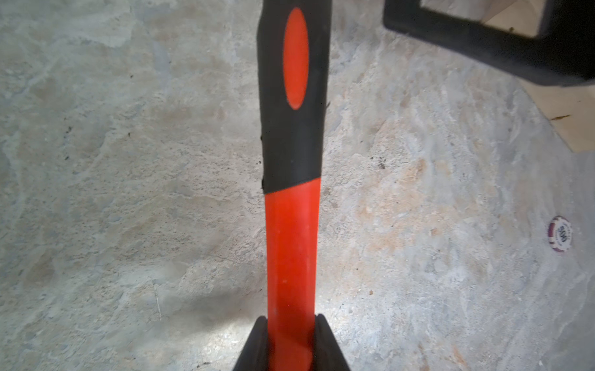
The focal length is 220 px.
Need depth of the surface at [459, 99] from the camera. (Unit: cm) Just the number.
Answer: 23.5
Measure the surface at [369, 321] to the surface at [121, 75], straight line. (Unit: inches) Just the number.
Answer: 10.2
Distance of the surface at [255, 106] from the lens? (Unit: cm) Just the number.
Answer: 17.3
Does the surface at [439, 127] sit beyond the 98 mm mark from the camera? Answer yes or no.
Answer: yes
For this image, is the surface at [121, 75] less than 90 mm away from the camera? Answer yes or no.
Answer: no
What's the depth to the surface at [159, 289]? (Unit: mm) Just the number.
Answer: 144
